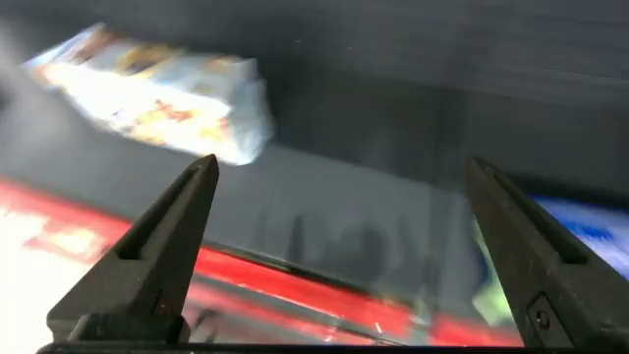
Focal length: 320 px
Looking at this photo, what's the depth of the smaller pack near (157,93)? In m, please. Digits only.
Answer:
0.300
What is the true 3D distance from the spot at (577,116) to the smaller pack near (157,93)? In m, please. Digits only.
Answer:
0.487
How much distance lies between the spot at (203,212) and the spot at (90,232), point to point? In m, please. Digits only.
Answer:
0.333
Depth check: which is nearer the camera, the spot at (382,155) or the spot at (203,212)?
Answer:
spot at (203,212)
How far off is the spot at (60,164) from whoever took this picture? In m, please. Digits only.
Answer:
0.389
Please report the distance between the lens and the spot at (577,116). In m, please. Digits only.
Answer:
0.399
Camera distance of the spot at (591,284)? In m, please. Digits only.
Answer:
0.070
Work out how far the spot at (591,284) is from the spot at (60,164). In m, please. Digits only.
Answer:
0.490
